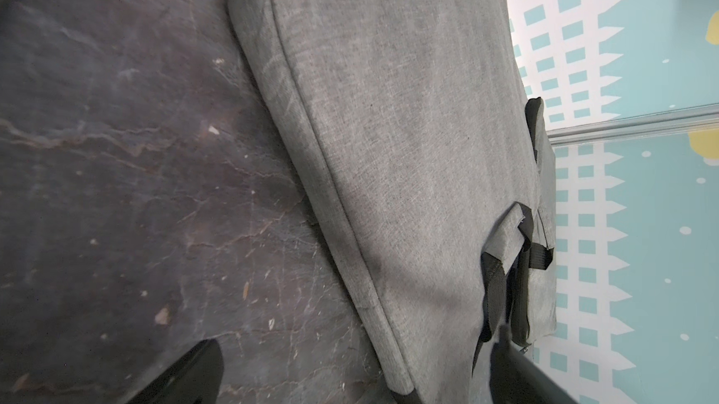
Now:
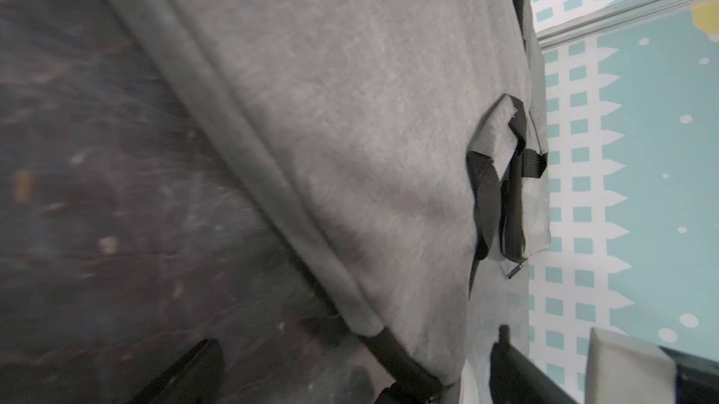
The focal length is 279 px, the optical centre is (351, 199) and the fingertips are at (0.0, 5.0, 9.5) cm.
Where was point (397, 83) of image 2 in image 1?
[439, 212]
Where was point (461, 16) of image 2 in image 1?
[484, 150]
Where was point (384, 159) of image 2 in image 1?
[427, 268]
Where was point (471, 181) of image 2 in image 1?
[483, 276]
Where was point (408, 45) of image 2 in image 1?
[448, 184]
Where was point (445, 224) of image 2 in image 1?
[461, 312]
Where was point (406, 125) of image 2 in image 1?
[442, 240]
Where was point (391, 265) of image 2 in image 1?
[423, 342]
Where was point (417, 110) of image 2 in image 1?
[450, 228]
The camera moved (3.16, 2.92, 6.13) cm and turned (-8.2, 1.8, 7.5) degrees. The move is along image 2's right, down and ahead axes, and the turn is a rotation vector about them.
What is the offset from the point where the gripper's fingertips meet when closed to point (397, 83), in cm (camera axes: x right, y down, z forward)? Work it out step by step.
Match in image 1: (439, 212)
Lens distortion: small, but non-square pixels can throw off triangulation
Depth ≈ 12.2 cm
Right of the camera ≈ 2.0 cm
Down from the camera ≈ -4.8 cm
From the fingertips = (right, down, depth) - fingertips = (2.0, -4.8, 12.2) - (0.0, 5.0, 9.5) = (2.0, -9.8, 2.7) cm
Would the fingertips close on that exact spot? no
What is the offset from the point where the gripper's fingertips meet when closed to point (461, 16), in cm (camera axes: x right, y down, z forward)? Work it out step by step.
Match in image 1: (484, 150)
Lens distortion: small, but non-square pixels can throw off triangulation
Depth ≈ 19.2 cm
Right of the camera ≈ 7.6 cm
Down from the camera ≈ -11.8 cm
From the fingertips = (right, down, depth) - fingertips = (7.6, -11.8, 19.2) - (0.0, 5.0, 9.5) = (7.6, -16.8, 9.7) cm
Would the fingertips close on that exact spot? no
